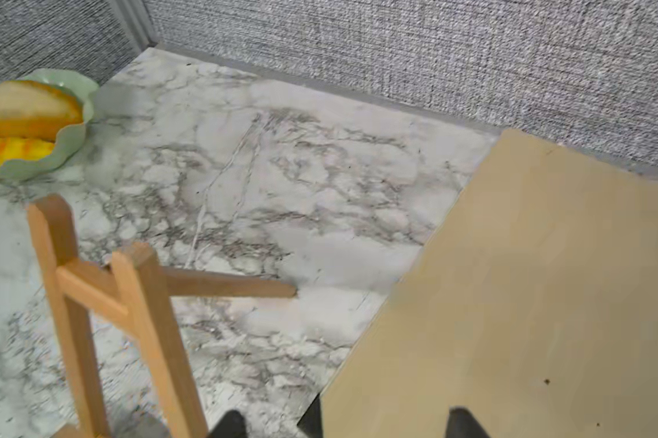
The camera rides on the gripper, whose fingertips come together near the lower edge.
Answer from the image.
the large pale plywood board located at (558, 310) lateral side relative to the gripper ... right
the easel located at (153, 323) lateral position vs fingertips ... 9.8 centimeters to the left
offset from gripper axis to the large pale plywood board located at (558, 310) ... 21.7 centimeters to the right / 17.7 centimeters down
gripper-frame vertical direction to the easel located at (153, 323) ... down
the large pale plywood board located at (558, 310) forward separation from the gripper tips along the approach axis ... 26.0 centimeters
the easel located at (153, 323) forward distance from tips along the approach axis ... 8.7 centimeters
